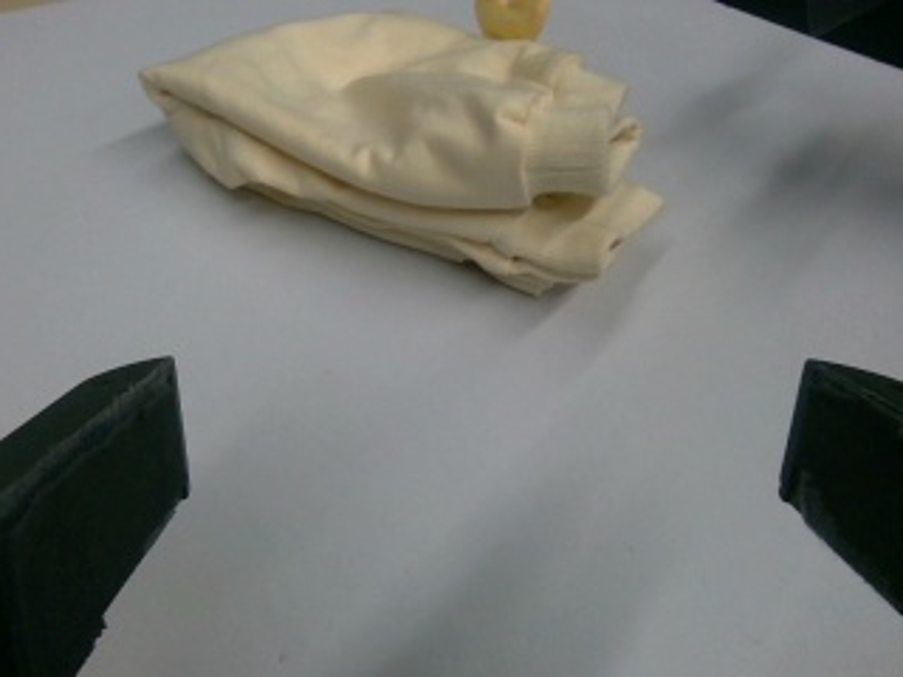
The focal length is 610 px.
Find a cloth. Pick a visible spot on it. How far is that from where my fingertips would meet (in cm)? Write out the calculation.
Where the fingertips would meet: pixel (481, 379), depth ≈ 11.4 cm
Cloth: pixel (430, 133), depth ≈ 21.4 cm
Ahead = object depth - fingertip depth = 21.4 - 11.4 = 10.0 cm
Right of the fingertips ≈ -0.9 cm
Down from the fingertips ≈ -7.9 cm
Total distance = √(ahead² + right² + down²) = √(10.0² + (-0.9)² + (-7.9)²) = 12.8 cm
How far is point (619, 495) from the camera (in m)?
0.20
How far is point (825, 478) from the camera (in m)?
0.08
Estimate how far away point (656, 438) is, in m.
0.21
